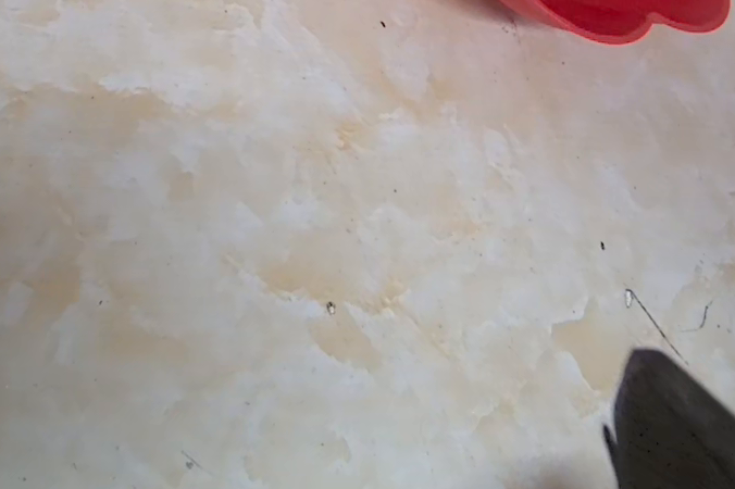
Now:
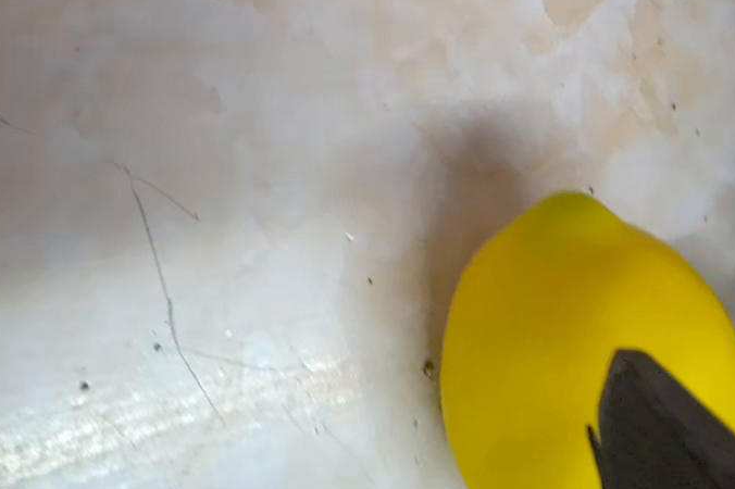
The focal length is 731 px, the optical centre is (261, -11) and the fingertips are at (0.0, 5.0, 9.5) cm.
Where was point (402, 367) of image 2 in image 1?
out of view
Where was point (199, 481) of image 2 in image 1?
out of view
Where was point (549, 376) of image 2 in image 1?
out of view
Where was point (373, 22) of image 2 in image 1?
[454, 384]
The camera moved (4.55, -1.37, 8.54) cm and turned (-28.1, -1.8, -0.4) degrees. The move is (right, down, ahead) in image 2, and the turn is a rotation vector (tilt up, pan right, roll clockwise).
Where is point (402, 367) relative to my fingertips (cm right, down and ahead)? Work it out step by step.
In image 1: out of view, so can't triangulate
Depth by eye ≈ 19.4 cm
Right of the camera ≈ 3.7 cm
Down from the camera ≈ 9.4 cm
From the fingertips = (right, down, depth) − fingertips = (3.7, 9.4, 19.4) − (0.0, 5.0, 9.5) = (3.7, 4.4, 9.9) cm
If I closed now, would that point be between the fingertips? no
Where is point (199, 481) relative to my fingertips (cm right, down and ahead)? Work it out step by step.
In image 1: out of view, so can't triangulate
Depth by eye ≈ 17.2 cm
Right of the camera ≈ -1.5 cm
Down from the camera ≈ 10.9 cm
From the fingertips = (right, down, depth) − fingertips = (-1.5, 10.9, 17.2) − (0.0, 5.0, 9.5) = (-1.5, 5.9, 7.7) cm
If I closed now, would that point be between the fingertips? no
